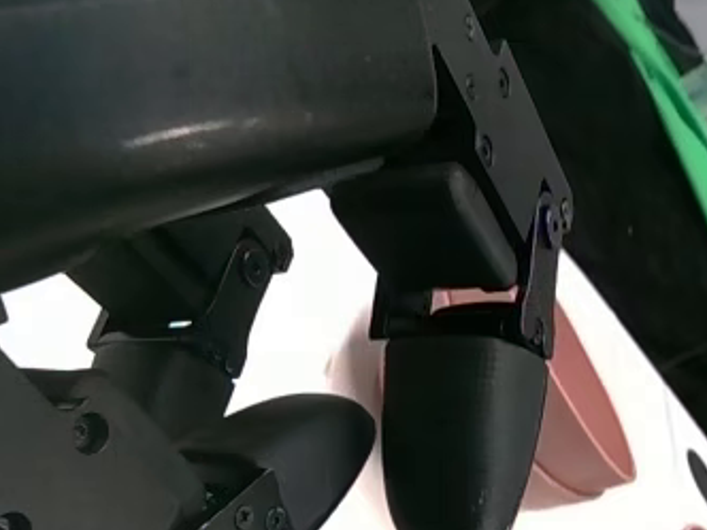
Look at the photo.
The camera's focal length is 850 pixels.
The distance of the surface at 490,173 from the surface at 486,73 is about 0.6 inches.
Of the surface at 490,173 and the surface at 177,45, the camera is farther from the surface at 490,173.
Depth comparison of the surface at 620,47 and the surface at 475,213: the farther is the surface at 620,47.
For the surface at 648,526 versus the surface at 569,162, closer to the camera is the surface at 648,526.
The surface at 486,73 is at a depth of 4.9 inches.
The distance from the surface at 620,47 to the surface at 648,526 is 26.0 inches.
